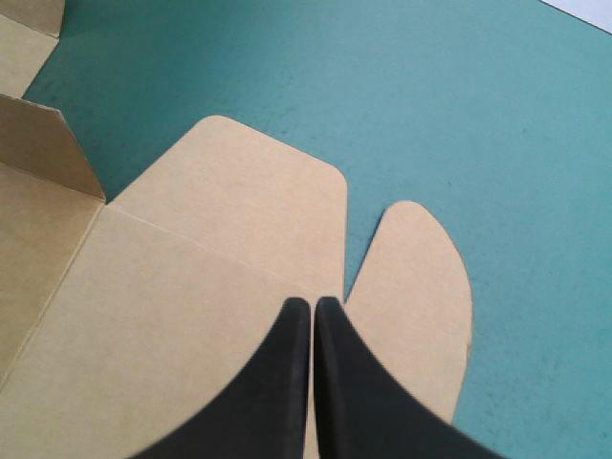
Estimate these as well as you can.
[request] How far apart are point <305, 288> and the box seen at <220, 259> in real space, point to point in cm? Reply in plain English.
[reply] Measured in 3D, the distance from point <305, 288> to the box seen at <220, 259> is 6.6 cm.
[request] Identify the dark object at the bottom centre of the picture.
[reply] It is a pair of dark, pointed gripper fingers.
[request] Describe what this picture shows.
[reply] An open piece of brown folded cardboard with flaps lies on a blue-green surface, with the dark tips of a gripper pointing towards it from the bottom edge.
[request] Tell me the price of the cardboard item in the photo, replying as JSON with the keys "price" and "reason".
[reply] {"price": null, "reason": "The price can't be told from the photo."}
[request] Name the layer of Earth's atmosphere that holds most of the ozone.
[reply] Most of the ozone is in the stratosphere.
